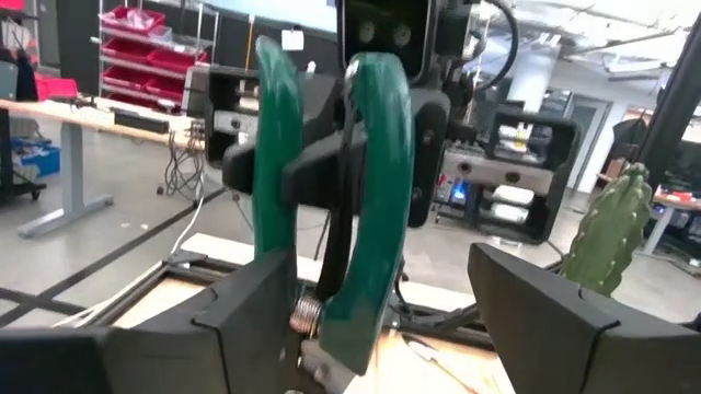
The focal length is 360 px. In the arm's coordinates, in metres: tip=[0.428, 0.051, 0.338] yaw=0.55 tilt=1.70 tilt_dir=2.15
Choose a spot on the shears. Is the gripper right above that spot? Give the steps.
Shears: pixel (371, 186)
Where the gripper would land: (365, 342)
Error right in the picture ≈ -0.010 m
Error up in the picture ≈ -0.009 m (measured in the arm's xy plane; from this camera angle, the point appears above the landing spot)
Picture right, in the arm's axes = (cos(yaw), sin(yaw)) = (cos(0.55), sin(0.55)) = (0.853, 0.523)
Picture up, in the arm's axes = (-sin(yaw), cos(yaw)) = (-0.523, 0.853)
Move = error right × picture right + error up × picture up = -0.010 × (0.853, 0.523) + (-0.009) × (-0.523, 0.853) = (-0.004, -0.013) m
Target = tip + move = (0.428, 0.051) + (-0.004, -0.013) = (0.424, 0.038) m
Distance to move = √((-0.004)² + (-0.013)²) = 0.014 m
Lined up (within 0.02 m)? 0.014 < 0.02, so yes
